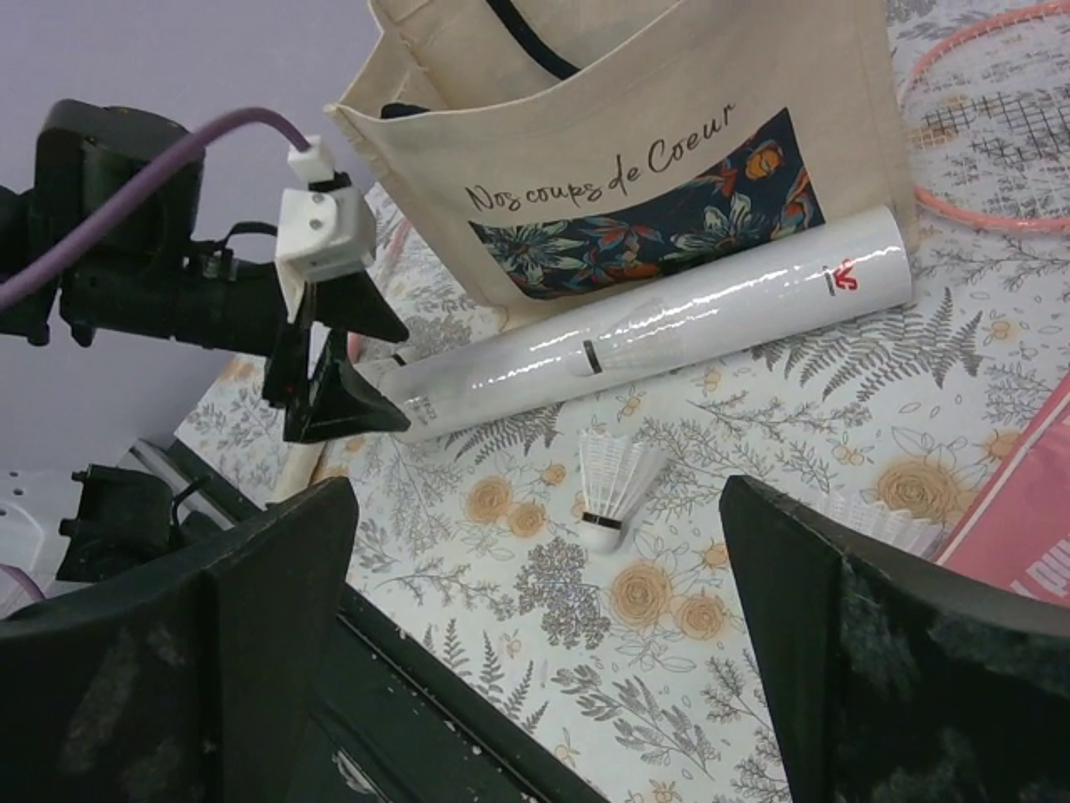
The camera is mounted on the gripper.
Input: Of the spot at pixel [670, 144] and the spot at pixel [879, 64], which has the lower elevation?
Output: The spot at pixel [879, 64]
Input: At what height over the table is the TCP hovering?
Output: 275 millimeters
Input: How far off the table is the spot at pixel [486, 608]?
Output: 0 millimeters
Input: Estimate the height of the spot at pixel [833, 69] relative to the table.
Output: 156 millimeters
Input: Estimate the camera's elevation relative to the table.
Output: 394 millimeters
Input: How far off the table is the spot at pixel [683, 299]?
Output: 63 millimeters
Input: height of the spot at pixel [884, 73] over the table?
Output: 139 millimeters
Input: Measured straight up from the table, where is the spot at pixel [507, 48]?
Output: 177 millimeters
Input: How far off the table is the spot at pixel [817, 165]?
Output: 96 millimeters
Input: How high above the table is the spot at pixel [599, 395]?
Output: 0 millimeters
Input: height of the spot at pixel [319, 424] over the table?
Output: 139 millimeters
